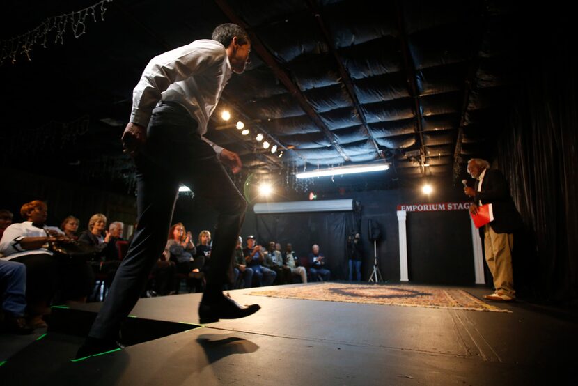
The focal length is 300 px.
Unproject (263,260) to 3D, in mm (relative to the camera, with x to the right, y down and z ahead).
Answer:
(-575, 1520, 6750)

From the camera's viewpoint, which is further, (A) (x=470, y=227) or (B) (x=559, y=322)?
(A) (x=470, y=227)

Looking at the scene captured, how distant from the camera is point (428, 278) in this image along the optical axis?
830 centimetres

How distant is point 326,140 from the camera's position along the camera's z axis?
6121mm

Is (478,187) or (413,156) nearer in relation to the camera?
(478,187)

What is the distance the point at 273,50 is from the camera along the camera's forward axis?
11.5 feet

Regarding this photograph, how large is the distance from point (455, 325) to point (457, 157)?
20.3 ft

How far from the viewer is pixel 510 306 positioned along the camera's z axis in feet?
7.64

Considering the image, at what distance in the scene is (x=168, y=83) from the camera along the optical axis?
1023mm

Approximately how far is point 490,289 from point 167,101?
5809 millimetres

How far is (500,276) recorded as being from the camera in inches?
113

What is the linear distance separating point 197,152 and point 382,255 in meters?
8.56

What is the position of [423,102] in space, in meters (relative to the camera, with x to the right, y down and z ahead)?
(2.03, -1.38, 4.52)

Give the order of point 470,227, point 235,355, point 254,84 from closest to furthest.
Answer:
1. point 235,355
2. point 254,84
3. point 470,227

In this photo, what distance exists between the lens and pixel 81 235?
11.4 feet

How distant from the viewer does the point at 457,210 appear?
27.6 ft

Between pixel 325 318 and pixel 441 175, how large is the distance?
8.10 meters

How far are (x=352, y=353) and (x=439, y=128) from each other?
17.7ft

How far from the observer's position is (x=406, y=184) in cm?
898

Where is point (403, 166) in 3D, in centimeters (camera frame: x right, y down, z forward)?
(293, -69, 763)

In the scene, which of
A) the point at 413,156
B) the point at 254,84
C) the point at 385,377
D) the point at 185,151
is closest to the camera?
the point at 385,377

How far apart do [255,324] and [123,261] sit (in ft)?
2.07

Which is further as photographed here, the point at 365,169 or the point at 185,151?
the point at 365,169
